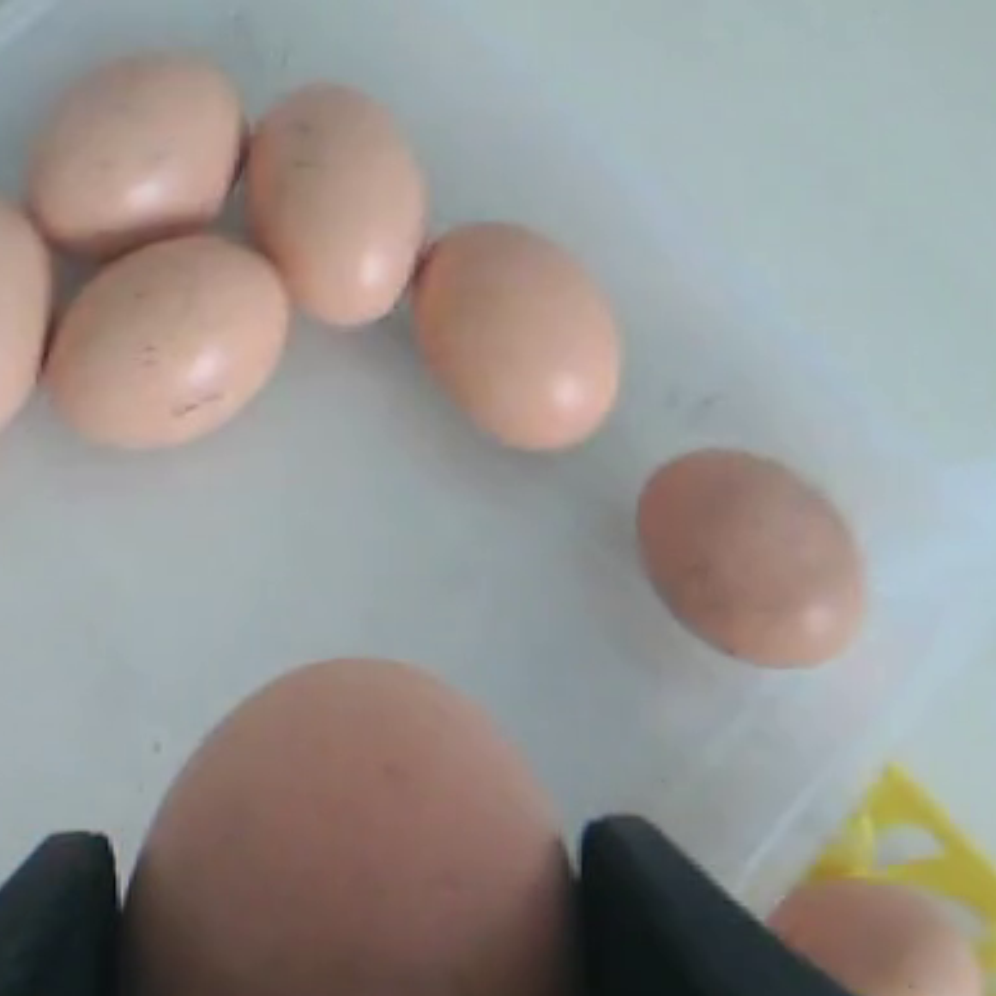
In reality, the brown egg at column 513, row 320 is 5.7 cm wide.
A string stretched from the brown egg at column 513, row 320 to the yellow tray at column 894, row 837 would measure 14.4 cm.
